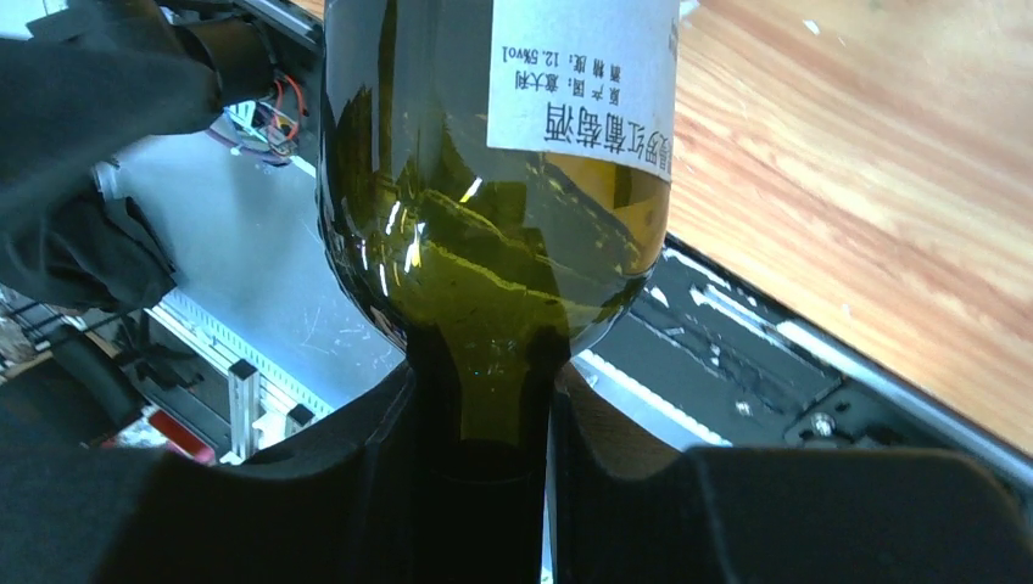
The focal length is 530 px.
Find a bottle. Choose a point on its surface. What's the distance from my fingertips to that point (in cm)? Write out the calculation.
Where the fingertips would meet: pixel (490, 358), depth ≈ 14.9 cm
Bottle: pixel (496, 134), depth ≈ 9.0 cm
Ahead = object depth - fingertip depth = 9.0 - 14.9 = -5.9 cm
Right of the fingertips ≈ 0.3 cm
Down from the fingertips ≈ -4.6 cm
Total distance = √(ahead² + right² + down²) = √((-5.9)² + 0.3² + (-4.6)²) = 7.5 cm
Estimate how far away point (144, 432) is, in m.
2.944
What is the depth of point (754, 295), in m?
0.342
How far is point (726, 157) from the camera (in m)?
0.308
